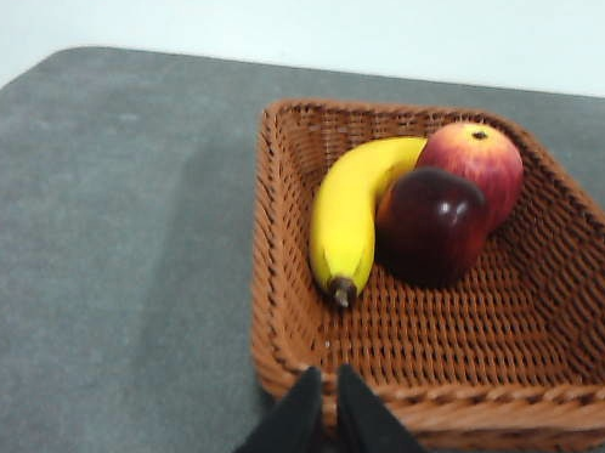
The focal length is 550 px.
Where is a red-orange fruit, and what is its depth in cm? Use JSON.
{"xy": [479, 158], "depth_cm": 33.0}
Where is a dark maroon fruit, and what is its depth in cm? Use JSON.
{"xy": [430, 226], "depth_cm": 29.2}
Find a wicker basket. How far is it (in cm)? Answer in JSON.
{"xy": [298, 323], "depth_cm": 23.9}
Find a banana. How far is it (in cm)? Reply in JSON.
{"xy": [345, 213], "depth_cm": 30.4}
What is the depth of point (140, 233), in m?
0.354
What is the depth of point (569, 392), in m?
0.191
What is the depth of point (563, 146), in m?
0.563
